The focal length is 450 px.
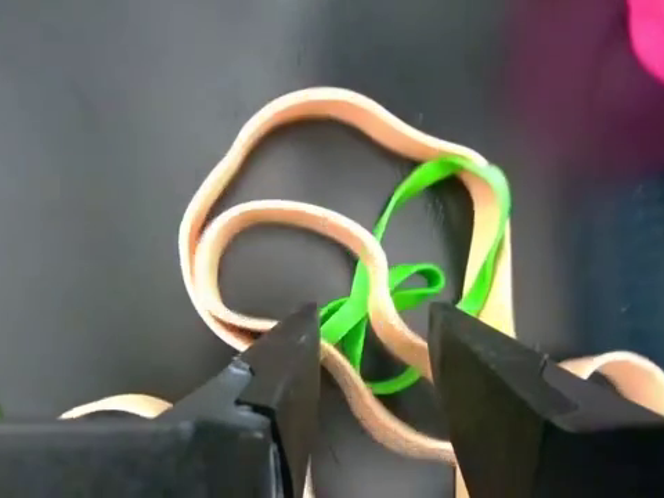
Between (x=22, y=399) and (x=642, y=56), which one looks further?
(x=642, y=56)

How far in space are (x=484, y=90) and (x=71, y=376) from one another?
0.152 meters

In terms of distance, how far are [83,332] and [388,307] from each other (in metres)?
0.083

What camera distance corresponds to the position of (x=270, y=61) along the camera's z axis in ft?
0.468

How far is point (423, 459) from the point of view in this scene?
12.8 cm

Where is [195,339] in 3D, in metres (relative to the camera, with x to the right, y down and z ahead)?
(-0.038, 0.025, 0.125)

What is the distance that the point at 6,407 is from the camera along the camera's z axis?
115mm

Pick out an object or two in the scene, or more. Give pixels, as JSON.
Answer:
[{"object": "green band", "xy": [357, 303]}, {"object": "tan band", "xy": [302, 105]}]

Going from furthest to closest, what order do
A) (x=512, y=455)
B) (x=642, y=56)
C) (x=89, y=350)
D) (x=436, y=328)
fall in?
1. (x=642, y=56)
2. (x=89, y=350)
3. (x=436, y=328)
4. (x=512, y=455)

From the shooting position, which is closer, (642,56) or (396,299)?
(396,299)

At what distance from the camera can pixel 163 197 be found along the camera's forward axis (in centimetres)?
13.1

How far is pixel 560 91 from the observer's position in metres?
0.155

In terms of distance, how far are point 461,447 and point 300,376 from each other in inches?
1.42

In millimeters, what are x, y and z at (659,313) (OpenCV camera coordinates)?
(105, 21, 146)

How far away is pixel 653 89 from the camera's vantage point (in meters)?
0.160

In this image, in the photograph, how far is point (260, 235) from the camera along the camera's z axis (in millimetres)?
133

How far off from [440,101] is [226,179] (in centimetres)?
7.4

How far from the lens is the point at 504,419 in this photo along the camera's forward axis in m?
0.070
